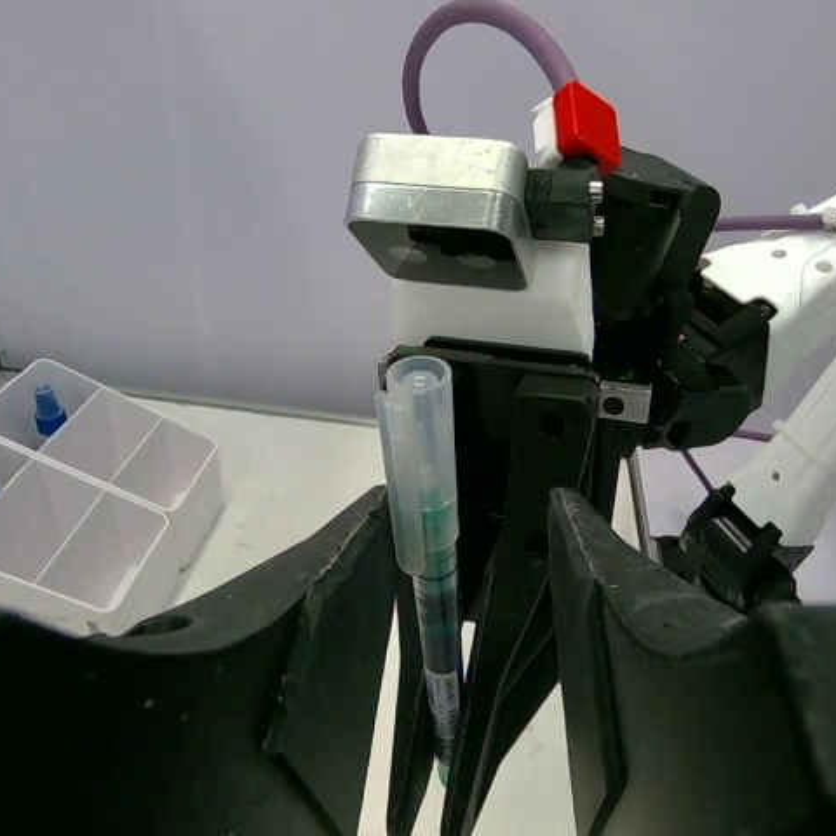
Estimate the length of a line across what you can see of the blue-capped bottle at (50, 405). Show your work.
Actual size ≈ 4.0 cm
Endpoints: (49, 385), (52, 433)
Size in pixels = √((52 − 49)² + (433 − 385)²) = 48 px
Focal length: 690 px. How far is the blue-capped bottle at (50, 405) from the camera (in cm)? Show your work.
Depth = focal length × actual size / size in pixels = 690 × 4.0 / 48 = 57.5 cm
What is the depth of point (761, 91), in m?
0.59
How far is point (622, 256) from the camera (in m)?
0.24
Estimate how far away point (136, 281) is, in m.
0.73
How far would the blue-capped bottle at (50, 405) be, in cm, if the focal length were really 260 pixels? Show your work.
Depth = focal length × actual size / size in pixels = 260 × 4.0 / 48 = 21.7 cm
